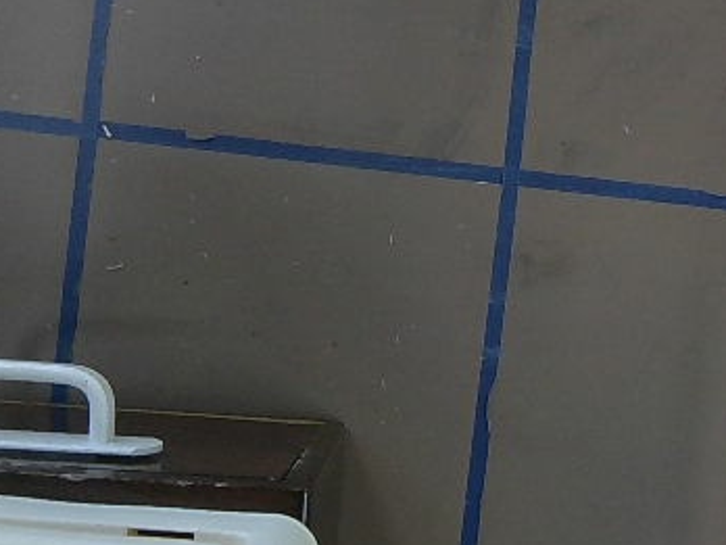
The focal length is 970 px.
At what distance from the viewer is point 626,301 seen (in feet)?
1.843

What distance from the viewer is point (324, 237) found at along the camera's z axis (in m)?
0.570

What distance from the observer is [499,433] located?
22.11 inches

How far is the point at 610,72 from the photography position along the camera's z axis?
567 mm

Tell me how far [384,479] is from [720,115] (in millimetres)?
292

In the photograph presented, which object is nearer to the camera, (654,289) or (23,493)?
(23,493)

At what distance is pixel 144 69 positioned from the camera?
22.75 inches

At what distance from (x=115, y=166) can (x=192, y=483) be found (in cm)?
27.0

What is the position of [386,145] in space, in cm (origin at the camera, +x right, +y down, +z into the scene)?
(1.4, -7.4, 57.1)

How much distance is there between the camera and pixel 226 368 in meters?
0.570

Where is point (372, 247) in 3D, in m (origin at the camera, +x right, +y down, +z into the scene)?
(0.006, -0.014, 0.569)

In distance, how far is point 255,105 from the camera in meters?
0.575

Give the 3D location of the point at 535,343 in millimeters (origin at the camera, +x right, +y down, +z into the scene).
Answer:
(101, 42, 563)

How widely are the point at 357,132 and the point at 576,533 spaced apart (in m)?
0.269

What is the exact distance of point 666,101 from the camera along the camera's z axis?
565 millimetres

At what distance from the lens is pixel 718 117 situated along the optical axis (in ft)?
1.848

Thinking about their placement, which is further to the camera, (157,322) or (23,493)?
(157,322)

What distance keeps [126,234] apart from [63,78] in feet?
0.314

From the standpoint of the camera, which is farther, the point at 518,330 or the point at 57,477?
the point at 518,330

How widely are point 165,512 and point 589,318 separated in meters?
0.302

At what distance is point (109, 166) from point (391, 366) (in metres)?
0.198
